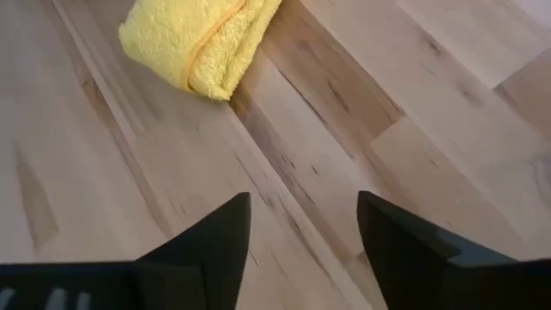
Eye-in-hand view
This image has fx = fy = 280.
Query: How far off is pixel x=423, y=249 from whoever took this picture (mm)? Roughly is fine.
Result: 64 millimetres.
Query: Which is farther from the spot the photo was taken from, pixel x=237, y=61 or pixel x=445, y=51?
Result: Pixel x=237, y=61.
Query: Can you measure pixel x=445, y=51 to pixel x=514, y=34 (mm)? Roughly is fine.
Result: 37 millimetres.
